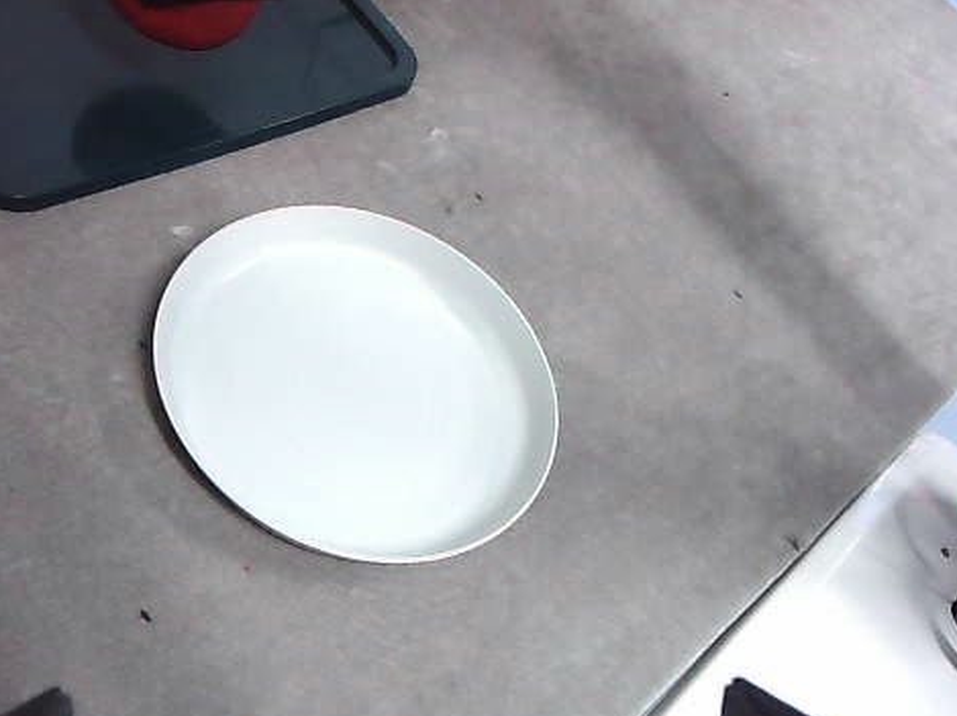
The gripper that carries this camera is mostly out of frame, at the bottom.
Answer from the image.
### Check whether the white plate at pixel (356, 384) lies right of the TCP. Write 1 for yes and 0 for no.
0

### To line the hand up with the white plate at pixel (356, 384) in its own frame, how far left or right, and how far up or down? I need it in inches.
Left: 0.9 inches, down: 1.3 inches

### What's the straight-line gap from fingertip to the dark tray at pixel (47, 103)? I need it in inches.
Around 16.2 inches

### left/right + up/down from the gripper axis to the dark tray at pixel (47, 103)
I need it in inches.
Left: 6.6 inches, up: 3.4 inches

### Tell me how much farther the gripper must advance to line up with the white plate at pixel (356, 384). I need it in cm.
Around 31.0 centimetres

